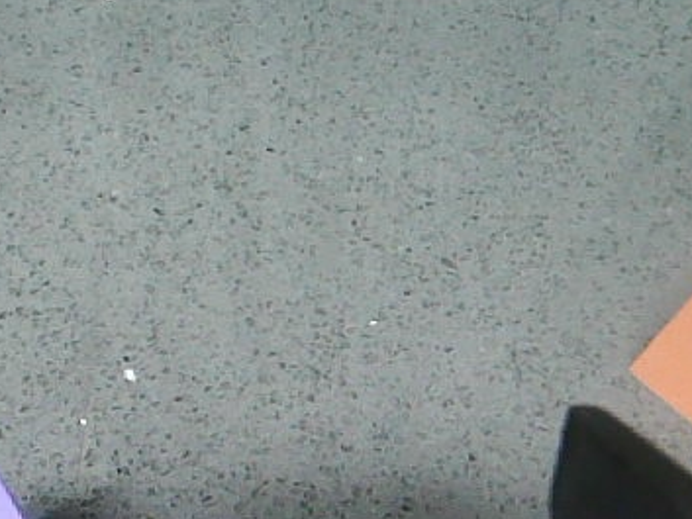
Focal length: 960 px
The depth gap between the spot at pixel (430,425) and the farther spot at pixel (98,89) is 4.9 cm.
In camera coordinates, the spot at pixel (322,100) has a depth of 37.6 cm.
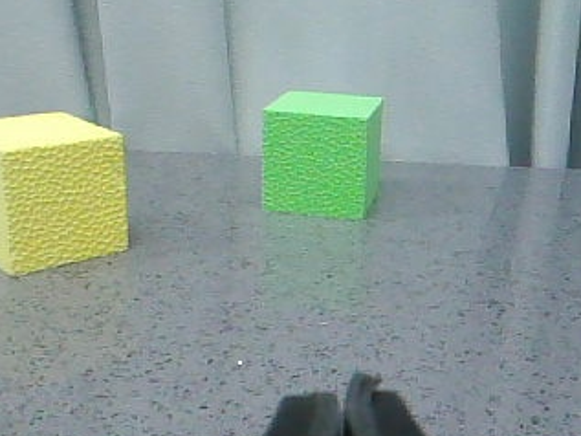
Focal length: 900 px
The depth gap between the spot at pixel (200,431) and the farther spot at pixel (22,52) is 33.0 cm.
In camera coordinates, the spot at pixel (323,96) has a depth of 54.4 cm.
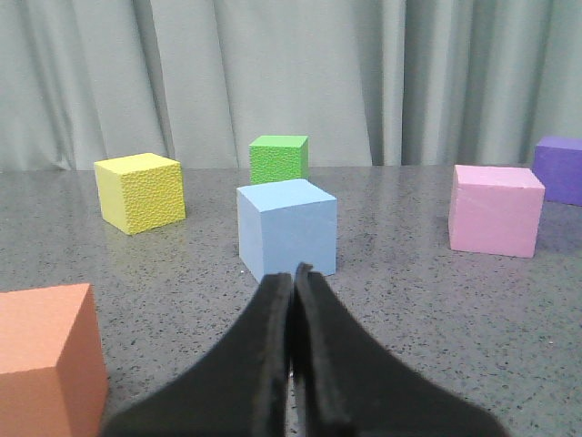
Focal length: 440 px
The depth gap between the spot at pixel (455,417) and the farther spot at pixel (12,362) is 10.0 cm.
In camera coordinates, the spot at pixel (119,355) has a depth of 25.6 cm.
